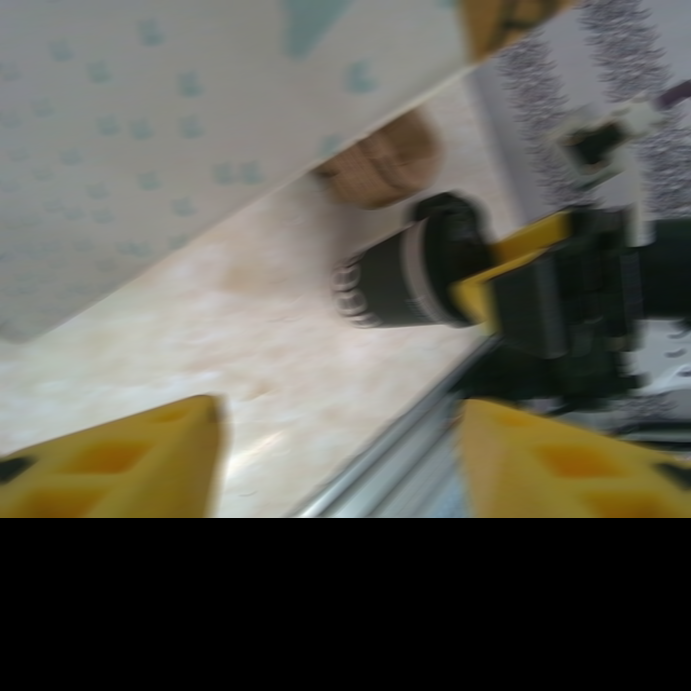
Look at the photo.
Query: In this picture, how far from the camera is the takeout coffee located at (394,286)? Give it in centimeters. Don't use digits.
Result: thirty-one centimetres
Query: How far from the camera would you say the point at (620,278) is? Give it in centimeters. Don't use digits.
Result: twenty-one centimetres
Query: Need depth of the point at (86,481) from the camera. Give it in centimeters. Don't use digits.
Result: six centimetres
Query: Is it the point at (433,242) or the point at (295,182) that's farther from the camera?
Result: the point at (295,182)
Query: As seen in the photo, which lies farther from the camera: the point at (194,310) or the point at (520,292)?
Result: the point at (194,310)
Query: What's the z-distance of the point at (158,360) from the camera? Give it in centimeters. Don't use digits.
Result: twenty-five centimetres
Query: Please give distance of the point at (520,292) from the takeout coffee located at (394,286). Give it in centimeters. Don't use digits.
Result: nine centimetres
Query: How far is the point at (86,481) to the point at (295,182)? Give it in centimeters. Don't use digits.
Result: thirty-three centimetres
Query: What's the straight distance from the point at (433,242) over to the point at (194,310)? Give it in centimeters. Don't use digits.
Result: seventeen centimetres
